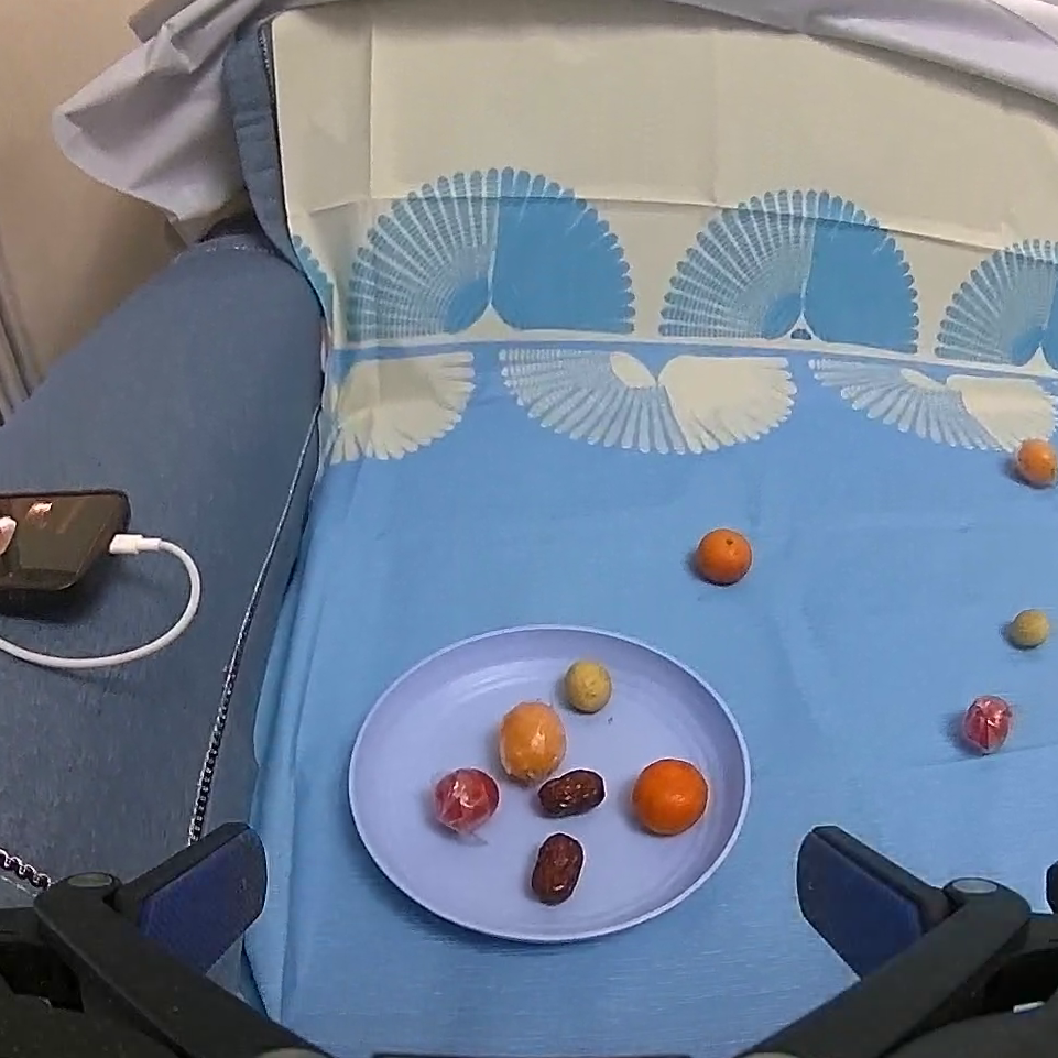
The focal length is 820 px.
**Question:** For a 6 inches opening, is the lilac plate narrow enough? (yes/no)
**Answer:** no

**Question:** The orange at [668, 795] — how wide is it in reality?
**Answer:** A gripper closing on the orange at [668, 795] needs an opening of about 1.5 inches.

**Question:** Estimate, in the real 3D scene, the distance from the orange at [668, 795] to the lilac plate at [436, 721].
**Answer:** The distance of the orange at [668, 795] from the lilac plate at [436, 721] is about 5.5 inches.

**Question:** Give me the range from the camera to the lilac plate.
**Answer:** The image puts the lilac plate at a depth of 17.9 inches.

